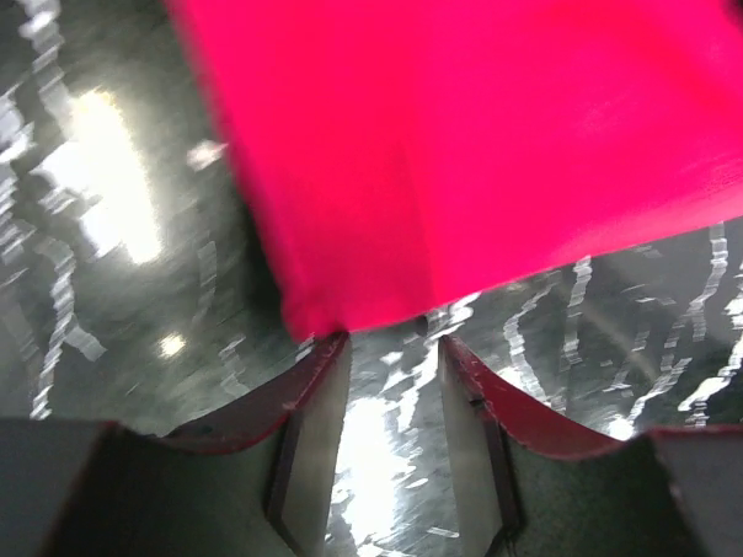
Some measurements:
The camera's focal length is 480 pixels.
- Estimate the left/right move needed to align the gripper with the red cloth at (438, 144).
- right by 0.013 meters
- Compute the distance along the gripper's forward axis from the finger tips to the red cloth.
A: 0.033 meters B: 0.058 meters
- A
